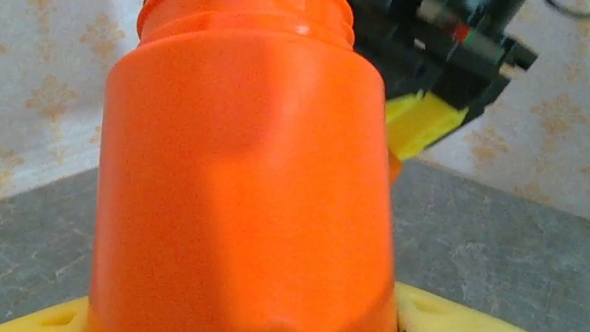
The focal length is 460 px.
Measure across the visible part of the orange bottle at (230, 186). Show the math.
Physical span ≈ 4.5 cm
Endpoints: (99, 186), (387, 186)
Apparent span = 387 − 99 = 288 px
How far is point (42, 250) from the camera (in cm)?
41.8
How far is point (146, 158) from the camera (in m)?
0.062
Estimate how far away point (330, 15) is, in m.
0.078
